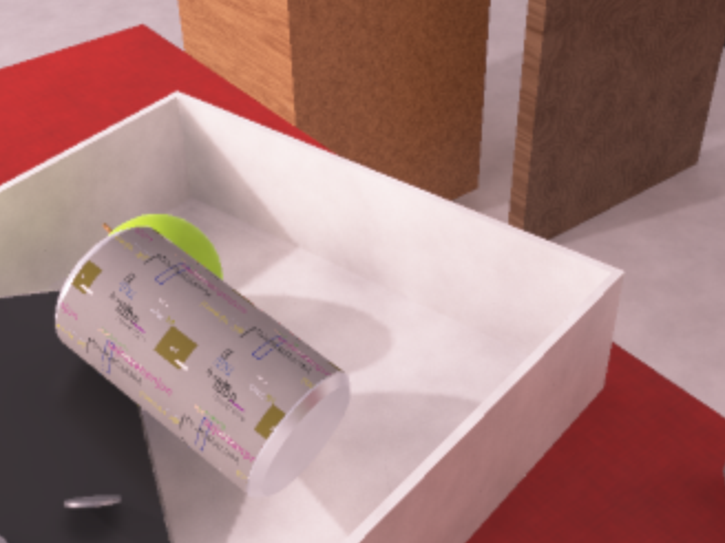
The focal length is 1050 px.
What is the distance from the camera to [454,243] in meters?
0.553

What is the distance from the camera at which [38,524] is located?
1.438 feet

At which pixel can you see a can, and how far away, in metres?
[202,358], 0.427 metres

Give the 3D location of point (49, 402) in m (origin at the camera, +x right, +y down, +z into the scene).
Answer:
(-0.142, 0.060, 0.474)

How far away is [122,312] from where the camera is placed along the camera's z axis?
439 mm

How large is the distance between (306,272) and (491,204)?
135.1 cm

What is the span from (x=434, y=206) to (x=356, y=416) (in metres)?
0.116

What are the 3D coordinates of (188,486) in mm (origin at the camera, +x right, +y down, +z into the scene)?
(-82, 101, 488)

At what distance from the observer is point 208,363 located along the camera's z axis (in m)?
0.426

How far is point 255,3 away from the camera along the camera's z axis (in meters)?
1.574

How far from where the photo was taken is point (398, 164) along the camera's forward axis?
1806 mm

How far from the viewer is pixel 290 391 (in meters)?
0.419

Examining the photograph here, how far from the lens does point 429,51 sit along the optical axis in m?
1.723
